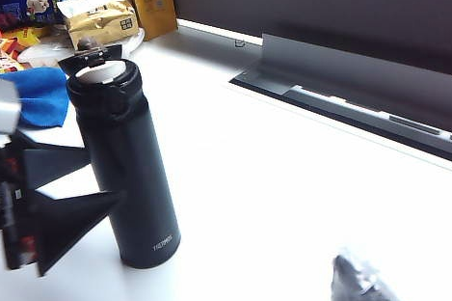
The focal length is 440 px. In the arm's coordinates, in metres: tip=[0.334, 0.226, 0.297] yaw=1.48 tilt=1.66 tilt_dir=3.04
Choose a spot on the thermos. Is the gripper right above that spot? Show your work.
Thermos: pixel (127, 176)
Going straight down, the gripper lands: below the image
Error right in the image ≈ -0.082 m
Error up in the image ≈ 0.240 m
Image right, in the arm's axes = (cos(yaw), sin(yaw)) = (cos(1.48), sin(1.48)) = (0.091, 0.996)
Image up, in the arm's axes = (-sin(yaw), cos(yaw)) = (-0.996, 0.091)
Move = error right × image right + error up × image up = -0.082 × (0.091, 0.996) + 0.240 × (-0.996, 0.091) = (-0.247, -0.060) m
Goal = tip + move = (0.334, 0.226) + (-0.247, -0.060) = (0.087, 0.166) m
Length of the move = √((-0.247)² + (-0.060)²) = 0.254 m
Lined up (within 0.02 m)? 0.254 ≥ 0.02, so no
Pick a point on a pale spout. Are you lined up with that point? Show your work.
Pale spout: pixel (95, 73)
Going straight down, the gripper lands: below the image
Error right in the image ≈ -0.091 m
Error up in the image ≈ 0.254 m
Image right, in the arm's axes = (cos(yaw), sin(yaw)) = (cos(1.48), sin(1.48)) = (0.091, 0.996)
Image up, in the arm's axes = (-sin(yaw), cos(yaw)) = (-0.996, 0.091)
Move = error right × image right + error up × image up = -0.091 × (0.091, 0.996) + 0.254 × (-0.996, 0.091) = (-0.261, -0.068) m
Goal = tip + move = (0.334, 0.226) + (-0.261, -0.068) = (0.073, 0.158) m
Length of the move = √((-0.261)² + (-0.068)²) = 0.270 m
Lined up (within 0.02 m)? 0.270 ≥ 0.02, so no
